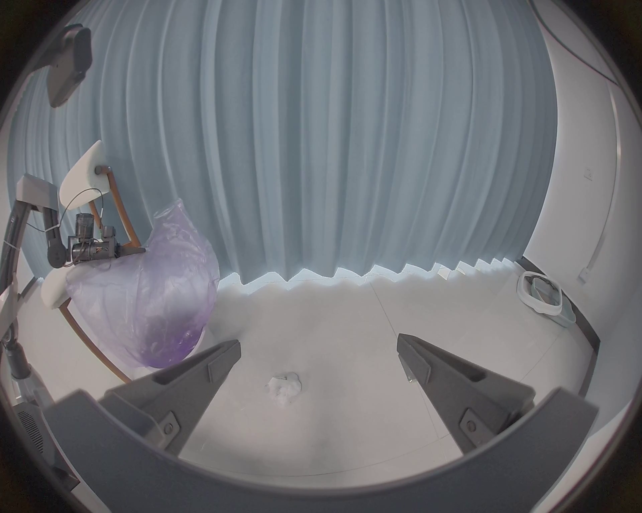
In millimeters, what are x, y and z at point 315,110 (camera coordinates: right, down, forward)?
(-24, -481, 467)

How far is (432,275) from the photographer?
0.89 meters

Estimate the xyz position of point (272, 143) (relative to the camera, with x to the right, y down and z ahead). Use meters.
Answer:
(-0.164, -0.371, 0.497)

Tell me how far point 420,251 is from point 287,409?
86.2 cm

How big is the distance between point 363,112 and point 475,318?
0.95 metres

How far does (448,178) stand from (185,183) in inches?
40.59

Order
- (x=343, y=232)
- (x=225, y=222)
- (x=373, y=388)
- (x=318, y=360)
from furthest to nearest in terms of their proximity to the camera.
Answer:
(x=343, y=232) > (x=225, y=222) > (x=318, y=360) > (x=373, y=388)

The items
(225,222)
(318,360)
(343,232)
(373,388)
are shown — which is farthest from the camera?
(343,232)

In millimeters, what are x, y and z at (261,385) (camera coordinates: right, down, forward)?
(-186, 397, 446)

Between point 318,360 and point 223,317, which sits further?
point 223,317

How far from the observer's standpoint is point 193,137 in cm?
45.4

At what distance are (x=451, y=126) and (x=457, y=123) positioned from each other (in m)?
0.03

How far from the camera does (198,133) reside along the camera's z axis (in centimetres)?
46.0

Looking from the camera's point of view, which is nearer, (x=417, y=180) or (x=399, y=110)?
(x=399, y=110)

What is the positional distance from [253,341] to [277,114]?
76.6 cm

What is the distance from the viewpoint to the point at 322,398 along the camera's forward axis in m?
0.42

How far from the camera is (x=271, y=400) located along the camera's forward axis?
1.340ft

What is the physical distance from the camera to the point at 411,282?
0.85 metres

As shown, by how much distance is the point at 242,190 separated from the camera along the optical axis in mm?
587

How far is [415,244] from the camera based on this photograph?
790 millimetres

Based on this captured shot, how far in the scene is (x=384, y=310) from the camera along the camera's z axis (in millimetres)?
701

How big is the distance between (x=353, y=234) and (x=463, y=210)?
0.54m

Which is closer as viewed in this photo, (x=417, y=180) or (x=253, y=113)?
(x=253, y=113)
